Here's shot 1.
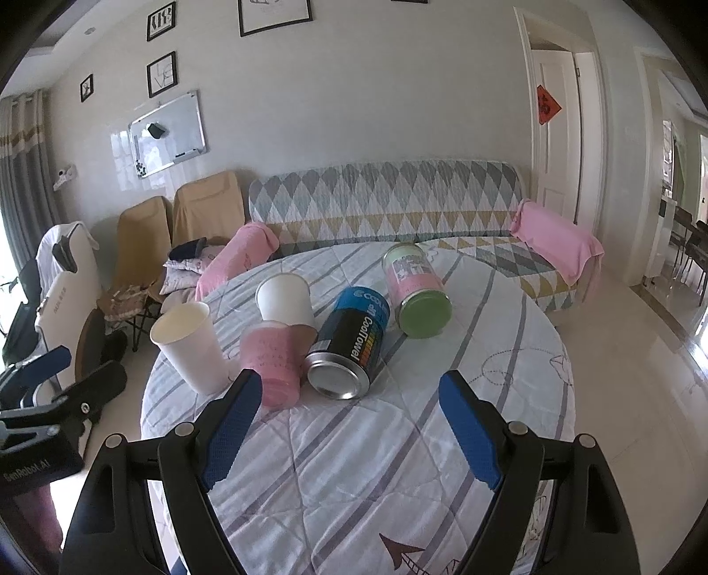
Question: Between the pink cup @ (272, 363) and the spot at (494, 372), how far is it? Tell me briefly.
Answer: Close to 21.9 centimeters.

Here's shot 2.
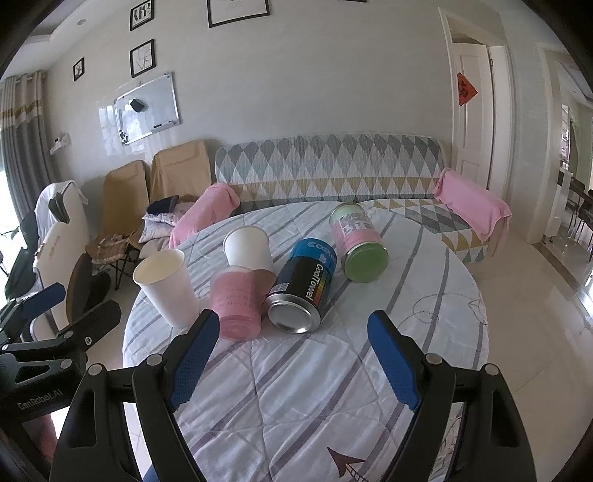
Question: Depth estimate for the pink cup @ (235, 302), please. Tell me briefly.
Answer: It's 22.8 centimeters away.

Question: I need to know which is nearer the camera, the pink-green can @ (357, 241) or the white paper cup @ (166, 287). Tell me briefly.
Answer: The nearer one is the white paper cup.

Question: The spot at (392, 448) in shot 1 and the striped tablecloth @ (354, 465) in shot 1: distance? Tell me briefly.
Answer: Straight line: 3.4 centimeters.

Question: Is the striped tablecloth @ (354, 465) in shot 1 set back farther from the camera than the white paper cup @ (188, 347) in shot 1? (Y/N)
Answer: N

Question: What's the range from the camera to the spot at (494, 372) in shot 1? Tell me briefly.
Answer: It's roughly 24.7 centimeters from the lens.

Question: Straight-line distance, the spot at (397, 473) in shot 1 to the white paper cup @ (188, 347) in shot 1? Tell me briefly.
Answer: Approximately 21.5 centimeters.

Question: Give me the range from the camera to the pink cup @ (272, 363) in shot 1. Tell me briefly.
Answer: Looks like 22.8 centimeters.

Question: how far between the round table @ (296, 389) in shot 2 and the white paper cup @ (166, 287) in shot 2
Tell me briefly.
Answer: That's roughly 17.4 centimeters.

